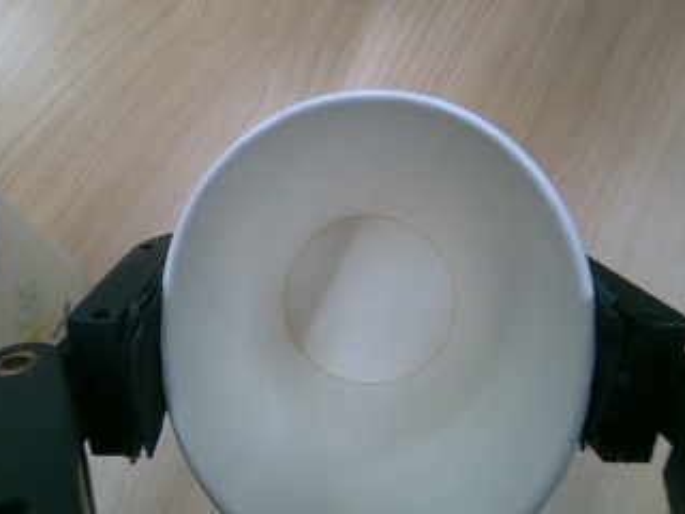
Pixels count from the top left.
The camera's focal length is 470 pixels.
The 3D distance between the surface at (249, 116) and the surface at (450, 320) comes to 5.6 inches.
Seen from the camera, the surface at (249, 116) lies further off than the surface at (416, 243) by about 3.5 inches.
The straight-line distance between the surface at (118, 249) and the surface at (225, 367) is 5.1 inches.
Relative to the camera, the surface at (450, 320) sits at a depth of 4.9 inches.
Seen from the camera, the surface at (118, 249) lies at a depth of 7.6 inches.
